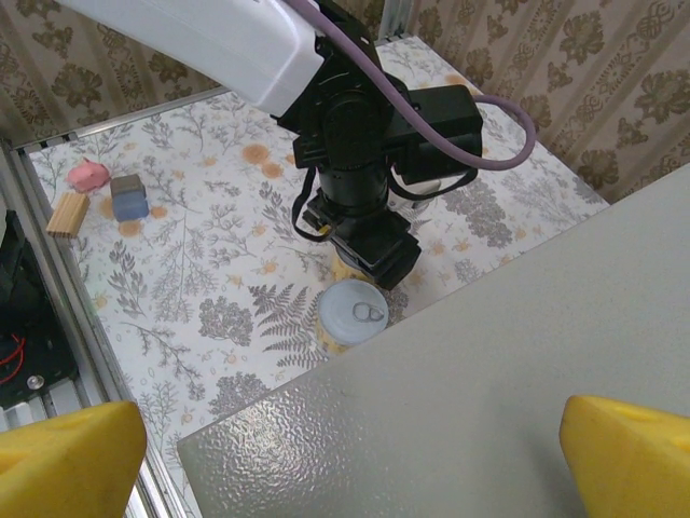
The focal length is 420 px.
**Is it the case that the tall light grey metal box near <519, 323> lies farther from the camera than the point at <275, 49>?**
no

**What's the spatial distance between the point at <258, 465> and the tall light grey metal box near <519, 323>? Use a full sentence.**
The distance of the point at <258, 465> from the tall light grey metal box near <519, 323> is about 8.5 centimeters.

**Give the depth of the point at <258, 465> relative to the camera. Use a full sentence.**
Relative to the camera, the point at <258, 465> sits at a depth of 10.0 centimeters.

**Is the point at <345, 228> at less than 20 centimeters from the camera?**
no

